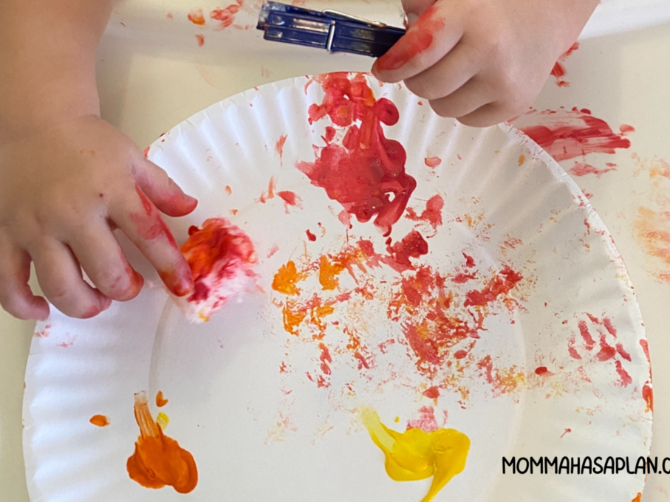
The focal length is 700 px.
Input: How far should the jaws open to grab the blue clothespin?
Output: 1.3 centimetres.
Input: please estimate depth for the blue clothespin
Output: 24.2 centimetres.
